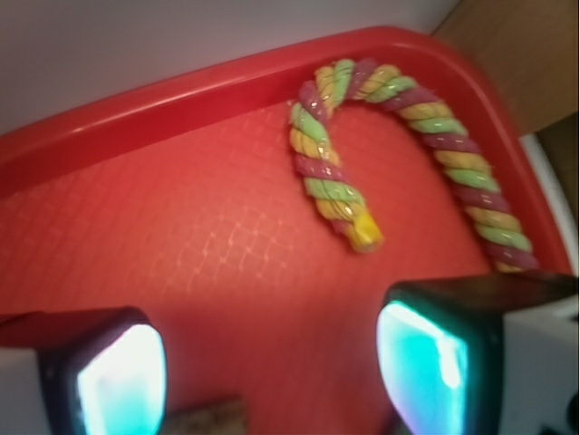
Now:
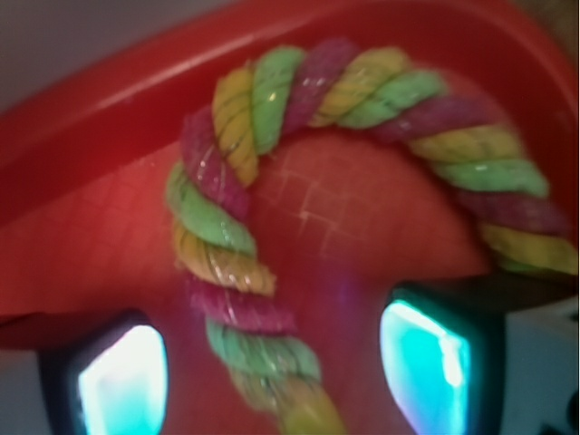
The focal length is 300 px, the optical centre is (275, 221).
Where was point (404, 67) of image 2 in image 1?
[399, 74]
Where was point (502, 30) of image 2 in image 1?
[442, 63]
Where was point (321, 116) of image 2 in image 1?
[361, 92]
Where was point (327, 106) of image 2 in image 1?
[364, 87]
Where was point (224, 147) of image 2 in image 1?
[322, 97]
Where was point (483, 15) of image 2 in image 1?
[433, 55]
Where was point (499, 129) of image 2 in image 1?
[441, 104]
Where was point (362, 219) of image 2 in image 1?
[377, 149]
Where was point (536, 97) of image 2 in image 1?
[459, 96]
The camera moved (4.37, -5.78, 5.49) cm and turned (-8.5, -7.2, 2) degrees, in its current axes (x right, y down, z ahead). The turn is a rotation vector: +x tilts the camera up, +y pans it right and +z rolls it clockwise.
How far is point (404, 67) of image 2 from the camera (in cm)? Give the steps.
Same point in image 1: (399, 74)
Lens distortion: too large to triangulate
Depth ≈ 6.1 cm
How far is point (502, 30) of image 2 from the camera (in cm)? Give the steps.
Same point in image 1: (442, 63)
Lens distortion: too large to triangulate
Depth ≈ 6.6 cm
